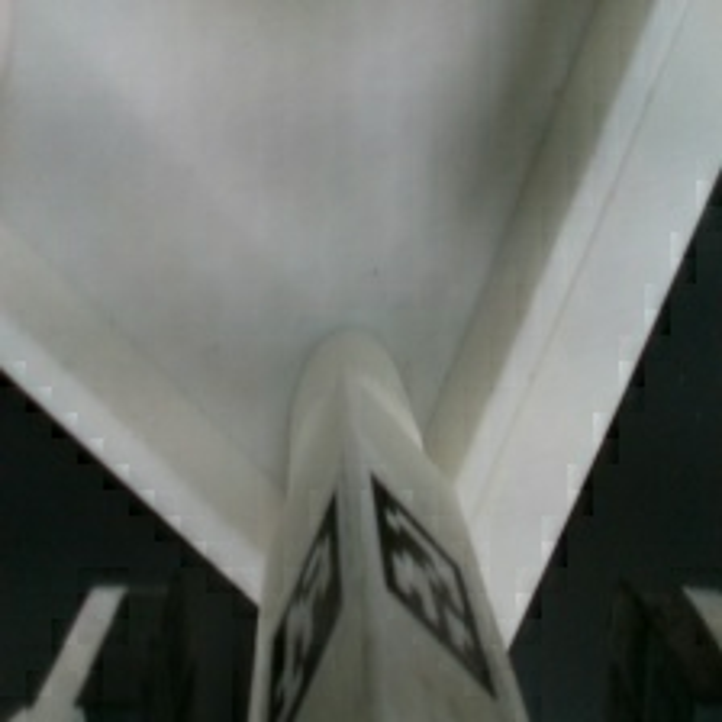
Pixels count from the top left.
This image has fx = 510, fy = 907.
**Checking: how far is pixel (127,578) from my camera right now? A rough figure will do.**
15 cm

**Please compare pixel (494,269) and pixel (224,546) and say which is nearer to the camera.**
pixel (224,546)

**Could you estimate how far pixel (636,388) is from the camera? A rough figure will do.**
16 cm

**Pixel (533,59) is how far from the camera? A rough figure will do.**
14 cm

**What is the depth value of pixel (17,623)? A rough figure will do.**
15 cm

